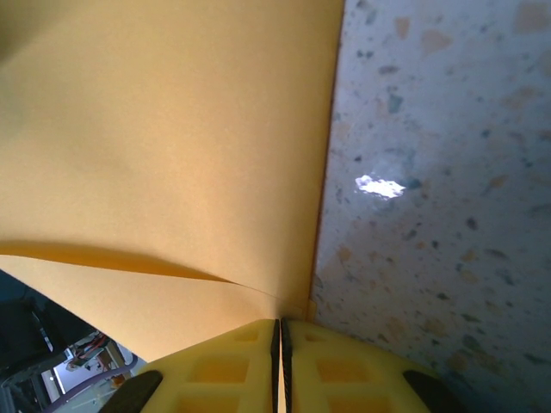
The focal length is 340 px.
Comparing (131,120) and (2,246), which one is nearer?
(131,120)

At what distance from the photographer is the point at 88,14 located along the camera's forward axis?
7.5cm

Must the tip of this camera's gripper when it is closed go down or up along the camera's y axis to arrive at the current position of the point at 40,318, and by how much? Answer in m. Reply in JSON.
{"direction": "down", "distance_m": 0.091}

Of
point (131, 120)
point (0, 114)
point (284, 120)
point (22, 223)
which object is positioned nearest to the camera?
point (284, 120)

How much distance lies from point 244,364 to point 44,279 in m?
0.124

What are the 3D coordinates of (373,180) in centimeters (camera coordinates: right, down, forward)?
(1.6, -0.5, 5.4)

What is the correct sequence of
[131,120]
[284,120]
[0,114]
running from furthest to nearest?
[0,114], [131,120], [284,120]

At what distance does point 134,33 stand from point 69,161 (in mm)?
52

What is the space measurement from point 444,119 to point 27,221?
5.81 inches

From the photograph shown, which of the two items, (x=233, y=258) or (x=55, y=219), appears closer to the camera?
(x=233, y=258)

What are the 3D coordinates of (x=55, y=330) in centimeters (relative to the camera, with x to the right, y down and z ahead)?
(-25.7, 14.0, 38.7)

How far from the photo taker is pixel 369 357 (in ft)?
0.221

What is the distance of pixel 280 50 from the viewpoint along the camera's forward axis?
5.6 centimetres

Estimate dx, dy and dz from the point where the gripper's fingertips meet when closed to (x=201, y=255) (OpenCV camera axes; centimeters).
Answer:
(-2.2, -2.2, 0.1)

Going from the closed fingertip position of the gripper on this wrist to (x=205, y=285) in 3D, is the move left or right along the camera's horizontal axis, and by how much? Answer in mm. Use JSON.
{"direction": "left", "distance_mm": 22}

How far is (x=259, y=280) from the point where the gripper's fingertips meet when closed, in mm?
18

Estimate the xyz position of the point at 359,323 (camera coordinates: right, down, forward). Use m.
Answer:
(0.018, 0.025, 0.073)

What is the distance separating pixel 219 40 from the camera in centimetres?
6.1

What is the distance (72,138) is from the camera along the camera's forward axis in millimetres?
98

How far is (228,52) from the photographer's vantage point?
6.1cm

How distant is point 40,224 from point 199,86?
9.9 centimetres

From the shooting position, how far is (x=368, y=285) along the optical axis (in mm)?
66

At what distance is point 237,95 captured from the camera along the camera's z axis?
2.57 inches

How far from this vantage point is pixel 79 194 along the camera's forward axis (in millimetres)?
108

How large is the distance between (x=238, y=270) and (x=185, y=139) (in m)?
0.036

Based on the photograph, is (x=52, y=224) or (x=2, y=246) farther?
(x=2, y=246)

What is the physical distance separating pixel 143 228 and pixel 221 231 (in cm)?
3.0
